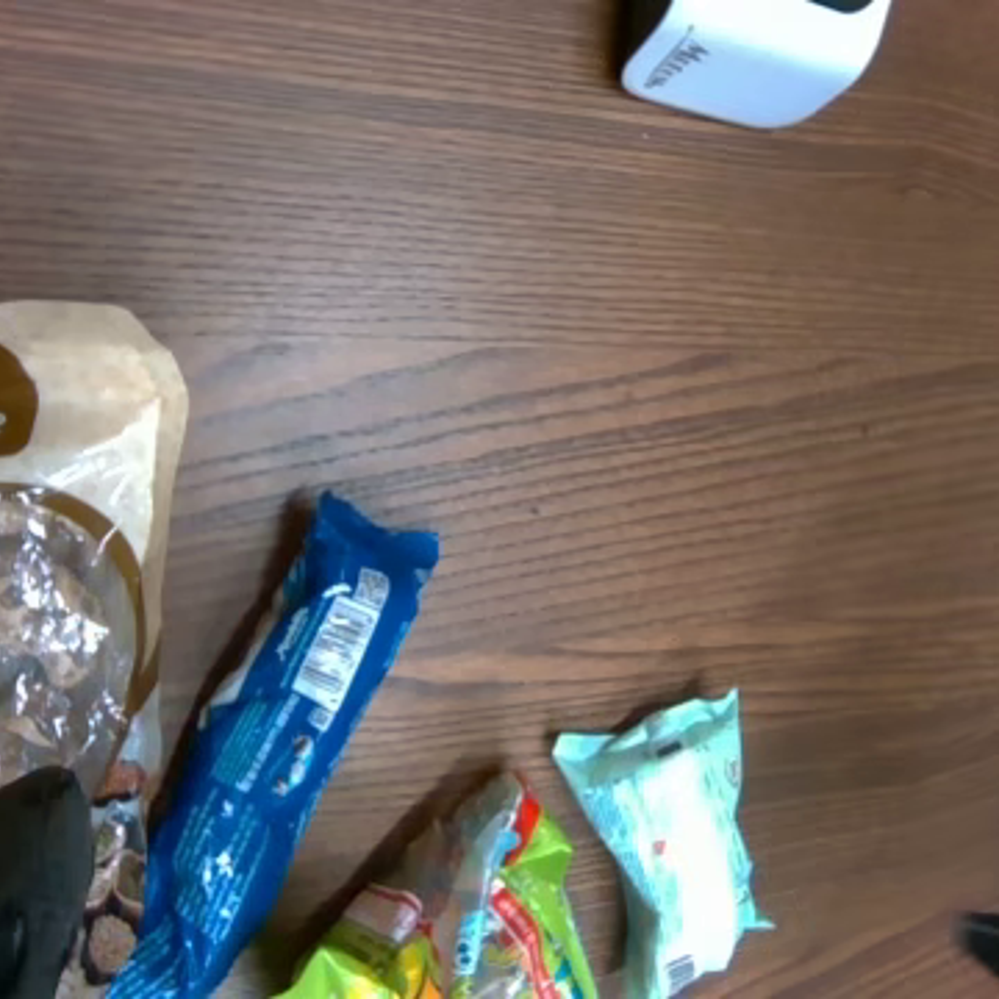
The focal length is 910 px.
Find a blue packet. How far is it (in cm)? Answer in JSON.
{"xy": [287, 706], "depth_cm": 29.3}
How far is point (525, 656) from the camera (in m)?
0.37
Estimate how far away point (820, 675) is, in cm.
42.6
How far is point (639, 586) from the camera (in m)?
0.39
